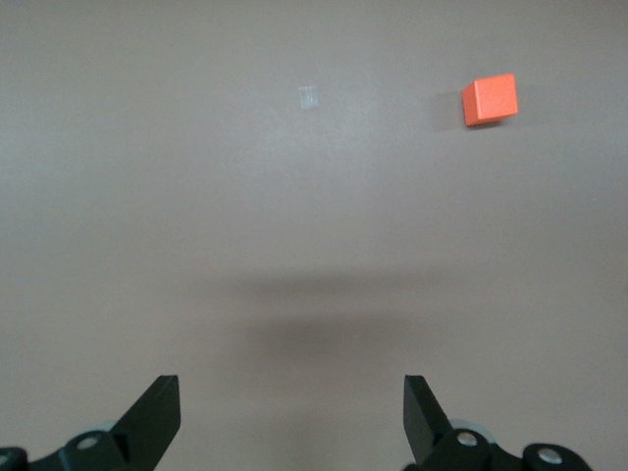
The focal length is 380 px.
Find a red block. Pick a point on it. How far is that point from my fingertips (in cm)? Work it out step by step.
Where the fingertips would meet: pixel (293, 383), depth ≈ 16.4 cm
Red block: pixel (489, 100), depth ≈ 47.6 cm
Forward = object depth − fingertip depth = 47.6 − 16.4 = 31.2 cm
Right of the fingertips ≈ 22.7 cm
Down from the fingertips ≈ -23.8 cm
Total distance = √(forward² + right² + down²) = √(31.2² + 22.7² + (-23.8)²) = 45.3 cm
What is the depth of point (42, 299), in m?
0.575
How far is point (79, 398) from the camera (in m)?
0.593
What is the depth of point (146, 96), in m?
0.530
